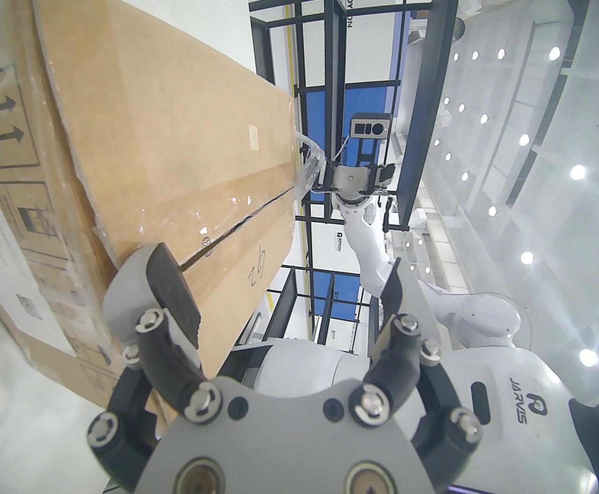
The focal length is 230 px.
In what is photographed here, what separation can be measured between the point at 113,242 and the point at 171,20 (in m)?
0.36

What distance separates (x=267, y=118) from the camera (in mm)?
225

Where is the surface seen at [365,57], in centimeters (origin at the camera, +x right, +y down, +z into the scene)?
(78.5, -191.9, 212.0)

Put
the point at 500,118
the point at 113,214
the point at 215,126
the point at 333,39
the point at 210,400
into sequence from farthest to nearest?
the point at 500,118, the point at 333,39, the point at 215,126, the point at 113,214, the point at 210,400

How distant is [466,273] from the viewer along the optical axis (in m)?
4.51

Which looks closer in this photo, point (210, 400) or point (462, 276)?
point (210, 400)

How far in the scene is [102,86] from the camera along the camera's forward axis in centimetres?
7.9

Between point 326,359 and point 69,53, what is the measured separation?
600 mm

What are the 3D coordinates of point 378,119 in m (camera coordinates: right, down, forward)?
(0.148, -0.210, 0.351)

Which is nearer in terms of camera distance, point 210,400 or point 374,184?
point 210,400

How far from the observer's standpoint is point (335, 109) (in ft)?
2.97

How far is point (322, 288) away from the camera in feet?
11.32

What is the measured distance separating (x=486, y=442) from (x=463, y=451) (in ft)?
1.38

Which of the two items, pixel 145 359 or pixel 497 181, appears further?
pixel 497 181

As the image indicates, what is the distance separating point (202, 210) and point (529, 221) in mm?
6046

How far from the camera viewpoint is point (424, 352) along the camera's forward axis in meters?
0.08

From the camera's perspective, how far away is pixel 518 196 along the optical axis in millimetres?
4138

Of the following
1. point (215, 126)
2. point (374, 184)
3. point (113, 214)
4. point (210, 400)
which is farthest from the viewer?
point (374, 184)

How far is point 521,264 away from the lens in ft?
13.40

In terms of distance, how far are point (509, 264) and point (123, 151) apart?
20.375 feet

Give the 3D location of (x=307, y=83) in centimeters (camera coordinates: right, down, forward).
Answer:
(22.8, -182.3, 236.6)

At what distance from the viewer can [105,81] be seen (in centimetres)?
8.0

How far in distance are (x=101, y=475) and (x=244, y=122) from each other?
432 mm
